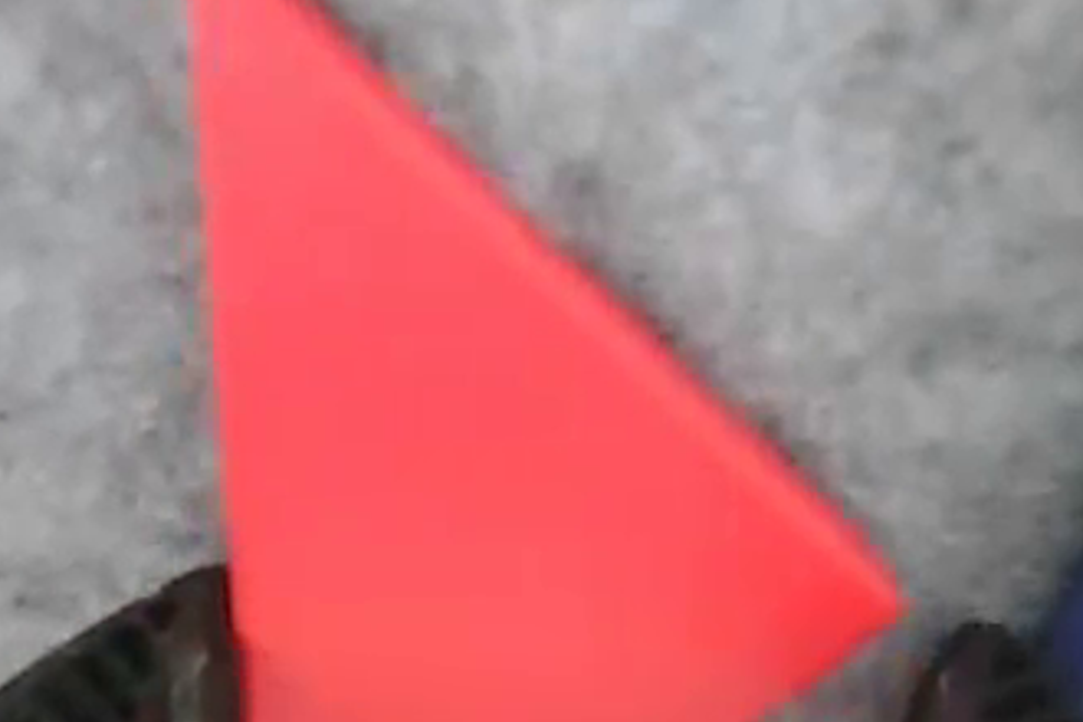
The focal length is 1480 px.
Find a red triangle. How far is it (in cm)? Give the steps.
Pixel: (533, 575)
Edge pixels: (223, 492), (773, 451)
Span in pixels = √((773 - 223)² + (492 - 451)²) = 552 px
True span ≈ 3.9 cm
Distance from the camera = focal length · true span / span in pixels = 1480 · 3.9 / 552 = 10.5 cm
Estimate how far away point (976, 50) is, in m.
0.097
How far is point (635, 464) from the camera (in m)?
0.102
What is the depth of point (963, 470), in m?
0.112
